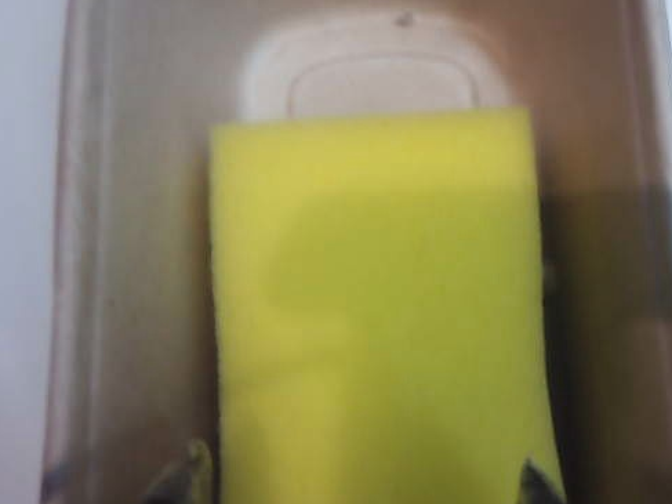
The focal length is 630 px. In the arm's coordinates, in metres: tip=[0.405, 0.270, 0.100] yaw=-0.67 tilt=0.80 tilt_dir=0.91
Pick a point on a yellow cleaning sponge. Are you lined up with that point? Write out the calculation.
Yellow cleaning sponge: pixel (378, 312)
Going straight down, the gripper lands at: (373, 458)
Error right in the image ≈ 0.000 m
Error up in the image ≈ 0.026 m
Image right, in the arm's axes = (cos(yaw), sin(yaw)) = (cos(-0.67), sin(-0.67)) = (0.784, -0.621)
Image up, in the arm's axes = (-sin(yaw), cos(yaw)) = (0.621, 0.784)
Move = error right · image right + error up · image up = 0.000 · (0.784, -0.621) + 0.026 · (0.621, 0.784) = (0.016, 0.020) m
Target = tip + move = (0.405, 0.270) + (0.016, 0.020) = (0.421, 0.290) m
Length of the move = √(0.016² + 0.020²) = 0.026 m
Lined up (within 0.02 m)? 0.026 ≥ 0.02, so no
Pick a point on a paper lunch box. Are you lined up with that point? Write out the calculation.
Paper lunch box: pixel (94, 242)
Going straight down, the gripper lands at: (373, 458)
Error right in the image ≈ -0.051 m
Error up in the image ≈ 0.036 m
Image right, in the arm's axes = (cos(yaw), sin(yaw)) = (cos(-0.67), sin(-0.67)) = (0.784, -0.621)
Image up, in the arm's axes = (-sin(yaw), cos(yaw)) = (0.621, 0.784)
Move = error right · image right + error up · image up = -0.051 · (0.784, -0.621) + 0.036 · (0.621, 0.784) = (-0.018, 0.060) m
Target = tip + move = (0.405, 0.270) + (-0.018, 0.060) = (0.387, 0.330) m
Length of the move = √((-0.018)² + 0.060²) = 0.063 m
Lined up (within 0.02 m)? 0.063 ≥ 0.02, so no
